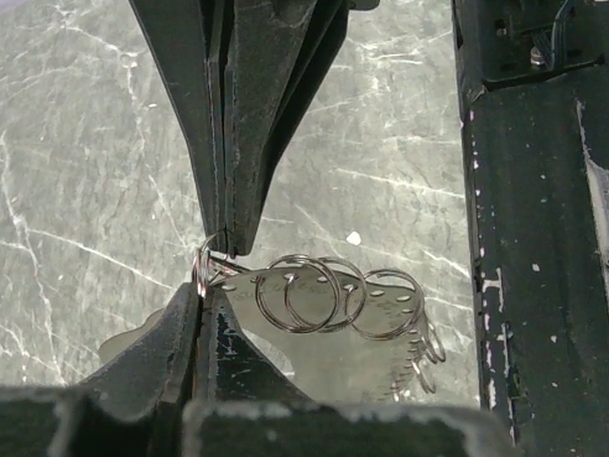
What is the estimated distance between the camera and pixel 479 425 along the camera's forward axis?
1.38 inches

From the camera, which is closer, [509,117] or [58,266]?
[509,117]

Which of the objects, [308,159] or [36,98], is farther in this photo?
[36,98]

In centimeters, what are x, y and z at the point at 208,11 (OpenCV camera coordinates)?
(-2.0, -4.6, 11.1)

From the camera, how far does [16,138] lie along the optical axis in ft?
1.924

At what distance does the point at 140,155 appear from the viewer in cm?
49.0

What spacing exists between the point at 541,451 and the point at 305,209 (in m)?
0.207

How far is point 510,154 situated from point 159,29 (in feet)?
0.962

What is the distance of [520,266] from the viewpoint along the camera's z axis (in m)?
0.329

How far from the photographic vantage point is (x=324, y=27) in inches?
5.65

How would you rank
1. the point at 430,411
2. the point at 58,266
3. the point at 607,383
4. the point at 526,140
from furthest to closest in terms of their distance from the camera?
the point at 58,266
the point at 526,140
the point at 607,383
the point at 430,411

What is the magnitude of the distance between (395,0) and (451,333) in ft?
0.914

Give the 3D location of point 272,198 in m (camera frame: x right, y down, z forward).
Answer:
(-0.026, -0.023, 0.414)

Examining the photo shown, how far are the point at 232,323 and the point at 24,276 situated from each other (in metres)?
0.452

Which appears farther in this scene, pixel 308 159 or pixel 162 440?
pixel 308 159

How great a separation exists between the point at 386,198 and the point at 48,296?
0.311m

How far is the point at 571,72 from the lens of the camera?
0.365 m

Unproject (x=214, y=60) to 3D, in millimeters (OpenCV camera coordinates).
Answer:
(-20, -38, 118)

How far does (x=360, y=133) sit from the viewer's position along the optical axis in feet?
1.342

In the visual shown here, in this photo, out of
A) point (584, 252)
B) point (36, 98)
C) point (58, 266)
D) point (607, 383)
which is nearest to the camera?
point (607, 383)

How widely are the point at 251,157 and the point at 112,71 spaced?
0.501 m

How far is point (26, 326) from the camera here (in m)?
0.455

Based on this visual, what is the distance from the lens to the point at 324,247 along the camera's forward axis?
1.246 feet
